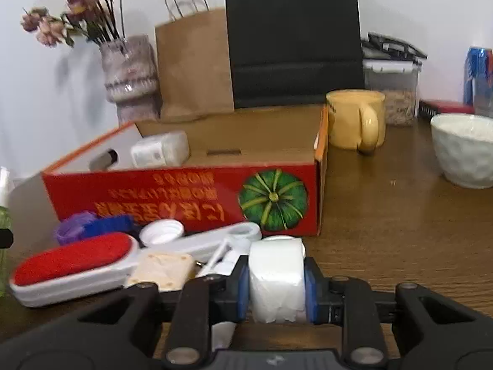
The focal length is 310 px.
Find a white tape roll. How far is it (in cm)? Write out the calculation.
Pixel: (277, 280)
Endpoints: (250, 280), (304, 279)
Apparent size = √((304 − 250)² + (280 − 279)²) = 54 px
Physical size ≈ 2.0 cm
Distance = focal length × physical size ÷ apparent size = 310 × 2.0 ÷ 54 = 11.5 cm
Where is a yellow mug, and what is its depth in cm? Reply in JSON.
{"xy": [356, 118], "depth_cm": 44.4}
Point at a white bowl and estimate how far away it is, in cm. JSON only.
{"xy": [474, 147], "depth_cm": 28.6}
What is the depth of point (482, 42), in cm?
53.4
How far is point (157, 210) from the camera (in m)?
0.290
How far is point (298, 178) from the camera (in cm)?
25.0
